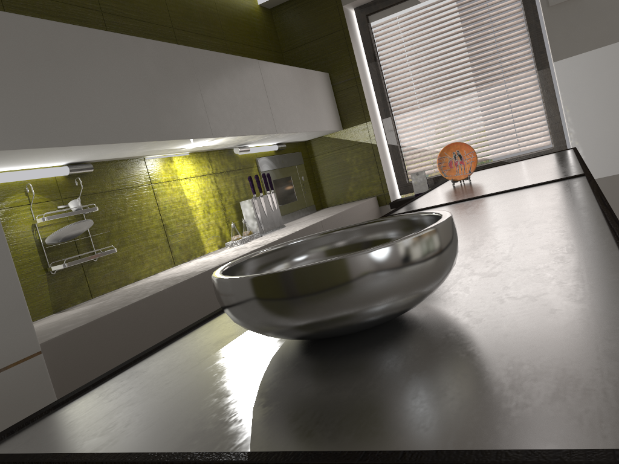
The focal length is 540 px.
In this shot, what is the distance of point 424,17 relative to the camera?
3843mm

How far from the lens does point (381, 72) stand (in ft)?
13.2

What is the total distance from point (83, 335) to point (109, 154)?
923 mm

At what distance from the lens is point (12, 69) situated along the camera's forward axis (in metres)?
1.64

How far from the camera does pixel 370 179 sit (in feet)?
13.2

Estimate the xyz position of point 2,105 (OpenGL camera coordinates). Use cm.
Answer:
(-91, 38, -159)

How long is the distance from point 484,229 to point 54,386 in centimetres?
116

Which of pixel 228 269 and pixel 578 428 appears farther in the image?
pixel 228 269

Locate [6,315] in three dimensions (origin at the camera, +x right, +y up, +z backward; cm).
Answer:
(-76, -21, -134)

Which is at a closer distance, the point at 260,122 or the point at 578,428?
the point at 578,428

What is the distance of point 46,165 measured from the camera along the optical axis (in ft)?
6.74

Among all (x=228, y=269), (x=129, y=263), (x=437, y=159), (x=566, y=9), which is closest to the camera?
(x=228, y=269)

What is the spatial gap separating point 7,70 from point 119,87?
46 centimetres

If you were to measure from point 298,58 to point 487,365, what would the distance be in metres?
3.92

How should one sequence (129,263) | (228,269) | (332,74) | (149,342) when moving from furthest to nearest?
(332,74), (129,263), (149,342), (228,269)

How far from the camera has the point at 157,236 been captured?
2541 mm

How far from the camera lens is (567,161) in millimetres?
2200

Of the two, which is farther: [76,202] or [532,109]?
[532,109]

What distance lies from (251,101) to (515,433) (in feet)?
8.97

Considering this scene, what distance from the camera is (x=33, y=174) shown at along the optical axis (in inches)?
77.9

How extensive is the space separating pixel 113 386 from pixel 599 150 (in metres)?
3.37

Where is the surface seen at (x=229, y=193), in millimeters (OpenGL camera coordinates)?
(-469, 225, -3139)

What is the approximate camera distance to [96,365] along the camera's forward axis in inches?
61.1
